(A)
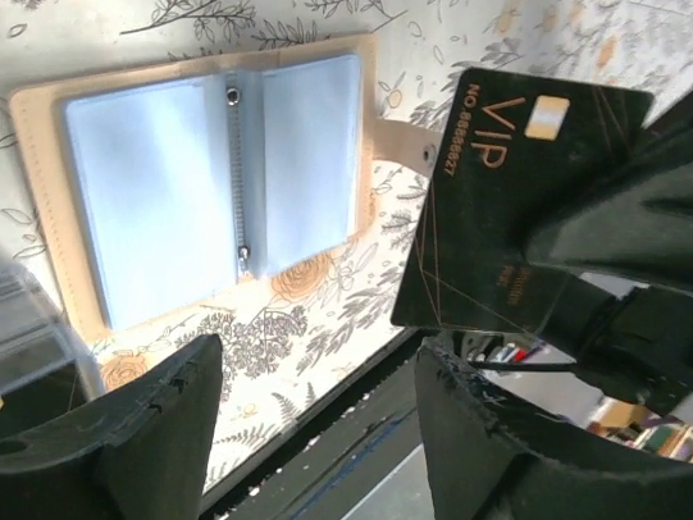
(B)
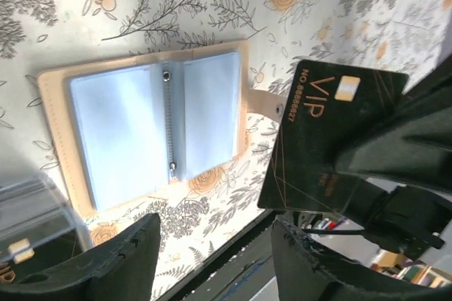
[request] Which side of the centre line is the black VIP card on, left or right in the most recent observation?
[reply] Right
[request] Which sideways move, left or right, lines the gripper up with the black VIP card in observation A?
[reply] Right
